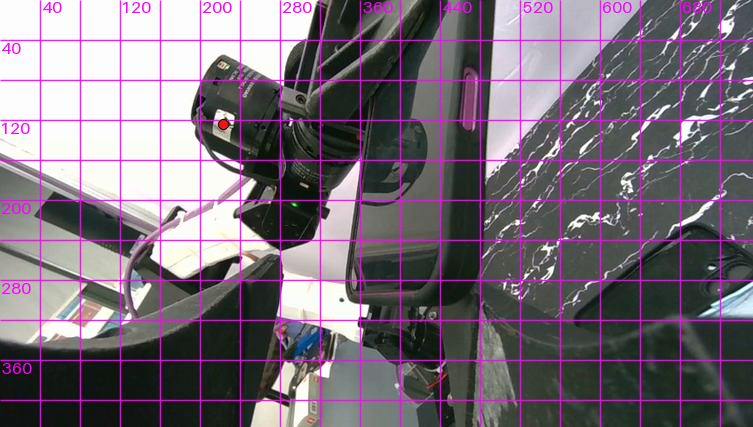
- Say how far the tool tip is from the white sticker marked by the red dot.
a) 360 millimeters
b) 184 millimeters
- b
